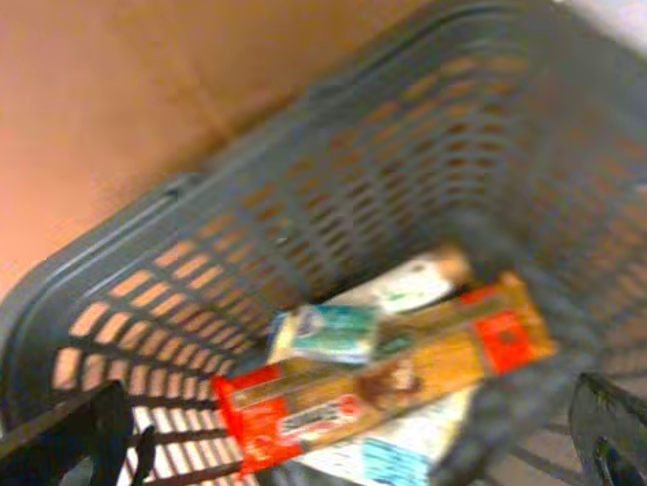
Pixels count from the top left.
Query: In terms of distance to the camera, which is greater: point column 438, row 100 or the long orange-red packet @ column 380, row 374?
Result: long orange-red packet @ column 380, row 374
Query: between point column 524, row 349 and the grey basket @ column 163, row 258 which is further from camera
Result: point column 524, row 349
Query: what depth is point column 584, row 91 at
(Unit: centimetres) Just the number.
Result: 27.5
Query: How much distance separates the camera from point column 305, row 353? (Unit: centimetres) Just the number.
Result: 41.6
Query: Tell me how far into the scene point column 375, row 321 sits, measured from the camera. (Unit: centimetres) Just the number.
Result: 42.6
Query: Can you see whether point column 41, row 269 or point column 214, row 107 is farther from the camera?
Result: point column 214, row 107
